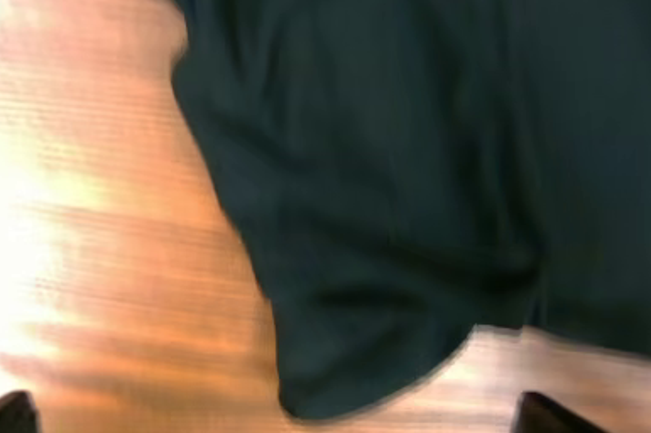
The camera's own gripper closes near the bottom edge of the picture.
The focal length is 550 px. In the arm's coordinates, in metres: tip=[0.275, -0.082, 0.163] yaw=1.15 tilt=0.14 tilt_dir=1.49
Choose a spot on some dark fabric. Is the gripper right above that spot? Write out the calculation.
Dark fabric: at (499, 98)
Spot straight below the gripper: (228, 146)
Offset right in the image ≈ 0.132 m
Offset up in the image ≈ 0.021 m
Image right, in the arm's axes = (cos(yaw), sin(yaw)) = (cos(1.15), sin(1.15)) = (0.408, 0.913)
Image up, in the arm's axes = (-sin(yaw), cos(yaw)) = (-0.913, 0.408)
Move = offset right × image right + offset up × image up = 0.132 × (0.408, 0.913) + 0.021 × (-0.913, 0.408) = (0.035, 0.129) m
Target = tip + move = (0.275, -0.082) + (0.035, 0.129) = (0.310, 0.047) m
Distance to move = √(0.035² + 0.129²) = 0.134 m
Lined up (within 0.02 m)? 0.134 ≥ 0.02, so no
